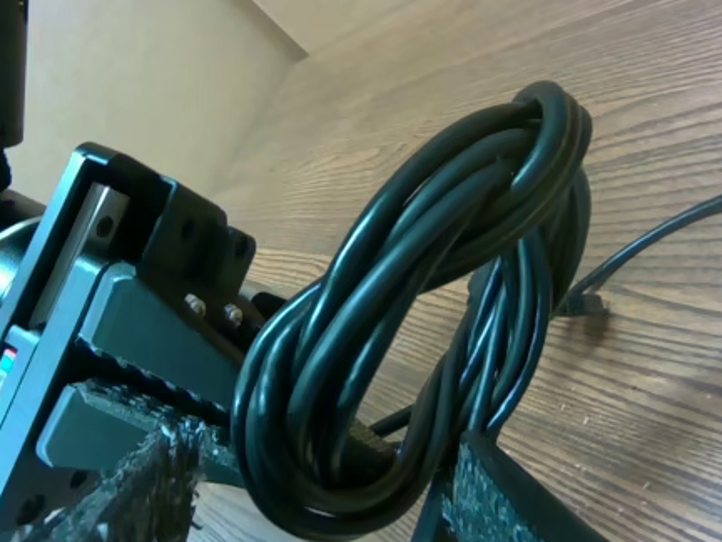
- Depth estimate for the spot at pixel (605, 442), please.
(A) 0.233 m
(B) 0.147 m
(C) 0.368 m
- (A) 0.233 m
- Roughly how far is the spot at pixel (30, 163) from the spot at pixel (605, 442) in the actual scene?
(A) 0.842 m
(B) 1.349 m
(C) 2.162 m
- (A) 0.842 m
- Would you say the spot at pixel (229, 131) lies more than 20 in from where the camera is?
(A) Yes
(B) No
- (A) Yes
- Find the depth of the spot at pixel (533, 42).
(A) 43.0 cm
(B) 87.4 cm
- (A) 43.0 cm
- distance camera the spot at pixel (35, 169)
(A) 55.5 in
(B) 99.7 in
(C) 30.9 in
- (C) 30.9 in
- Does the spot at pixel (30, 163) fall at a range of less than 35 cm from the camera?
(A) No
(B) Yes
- (A) No
